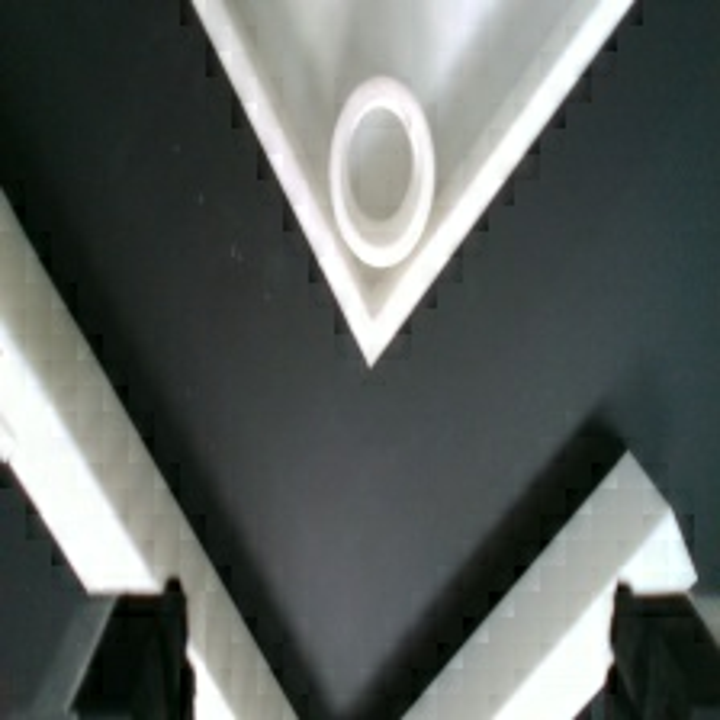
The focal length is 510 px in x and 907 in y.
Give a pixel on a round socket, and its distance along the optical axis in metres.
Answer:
(384, 168), 0.180 metres

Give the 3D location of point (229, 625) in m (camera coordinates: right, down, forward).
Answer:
(-0.052, 0.058, 0.194)

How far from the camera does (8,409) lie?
163 millimetres

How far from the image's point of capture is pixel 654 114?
18.3cm

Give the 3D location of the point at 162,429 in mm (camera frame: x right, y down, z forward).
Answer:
(-78, 16, 195)

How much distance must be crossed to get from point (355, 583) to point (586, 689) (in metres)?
0.090

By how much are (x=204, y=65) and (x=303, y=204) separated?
52 millimetres

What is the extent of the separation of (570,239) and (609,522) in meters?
0.061

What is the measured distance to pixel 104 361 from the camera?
19.0 cm

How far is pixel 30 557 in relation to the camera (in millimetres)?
204

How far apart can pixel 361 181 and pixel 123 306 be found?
0.299 ft

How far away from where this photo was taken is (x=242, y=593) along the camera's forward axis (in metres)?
0.208

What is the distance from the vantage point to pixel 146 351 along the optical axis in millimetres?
190

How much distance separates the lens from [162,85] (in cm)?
17.5

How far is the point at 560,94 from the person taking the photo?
0.151 metres

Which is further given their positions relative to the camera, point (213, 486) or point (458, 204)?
point (213, 486)

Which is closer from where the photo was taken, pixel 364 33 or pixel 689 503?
pixel 364 33

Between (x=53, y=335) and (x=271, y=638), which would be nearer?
(x=53, y=335)
